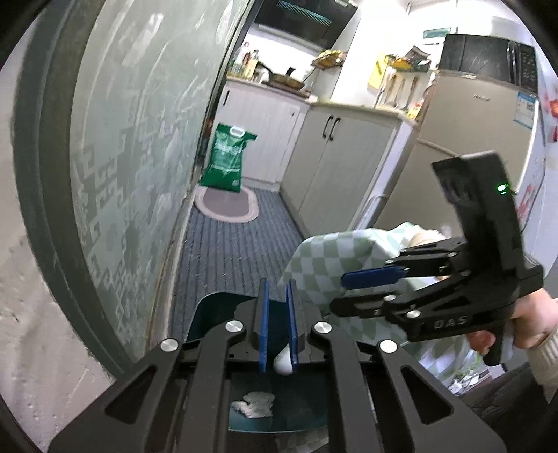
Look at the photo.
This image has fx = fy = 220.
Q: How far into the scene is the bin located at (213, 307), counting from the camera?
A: 32.0 cm
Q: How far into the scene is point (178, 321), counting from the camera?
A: 51.8 cm
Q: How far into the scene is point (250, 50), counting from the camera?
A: 107.0 cm
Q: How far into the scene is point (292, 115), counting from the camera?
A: 131.8 cm
